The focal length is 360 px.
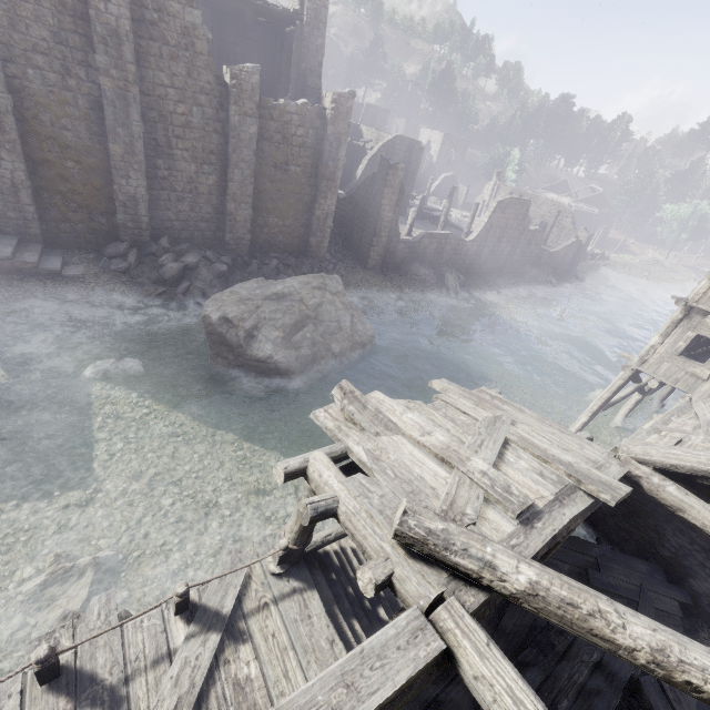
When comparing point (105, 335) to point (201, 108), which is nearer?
point (105, 335)

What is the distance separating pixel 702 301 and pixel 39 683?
60.8ft

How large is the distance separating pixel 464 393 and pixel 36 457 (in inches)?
446

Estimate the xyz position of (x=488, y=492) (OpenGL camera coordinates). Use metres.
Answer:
(1.75, -1.79, -4.64)

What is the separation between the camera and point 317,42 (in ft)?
67.5

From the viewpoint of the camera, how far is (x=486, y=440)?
5.74 meters

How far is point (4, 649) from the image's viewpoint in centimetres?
643

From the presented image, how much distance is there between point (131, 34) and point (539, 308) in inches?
1278

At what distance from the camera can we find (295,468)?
16.1 ft

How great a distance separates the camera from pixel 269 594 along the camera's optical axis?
19.3 feet

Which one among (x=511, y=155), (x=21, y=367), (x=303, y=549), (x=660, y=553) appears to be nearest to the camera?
(x=303, y=549)

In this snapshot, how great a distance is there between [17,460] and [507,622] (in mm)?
12194

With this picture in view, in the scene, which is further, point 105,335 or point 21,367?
point 105,335

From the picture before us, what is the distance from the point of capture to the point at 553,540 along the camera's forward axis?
4.91 metres

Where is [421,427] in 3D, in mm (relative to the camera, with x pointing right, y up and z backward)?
(1095, -1205, -5887)

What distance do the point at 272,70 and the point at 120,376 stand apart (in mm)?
23531

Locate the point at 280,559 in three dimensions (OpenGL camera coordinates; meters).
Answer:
(-1.27, -3.47, -6.01)

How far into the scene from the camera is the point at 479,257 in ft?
107

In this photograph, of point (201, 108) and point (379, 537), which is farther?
point (201, 108)

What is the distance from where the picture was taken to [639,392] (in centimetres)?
1714

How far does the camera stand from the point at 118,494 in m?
9.36

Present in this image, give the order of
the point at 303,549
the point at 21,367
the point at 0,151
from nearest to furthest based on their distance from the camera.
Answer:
the point at 303,549 → the point at 21,367 → the point at 0,151

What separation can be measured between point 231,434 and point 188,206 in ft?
42.5
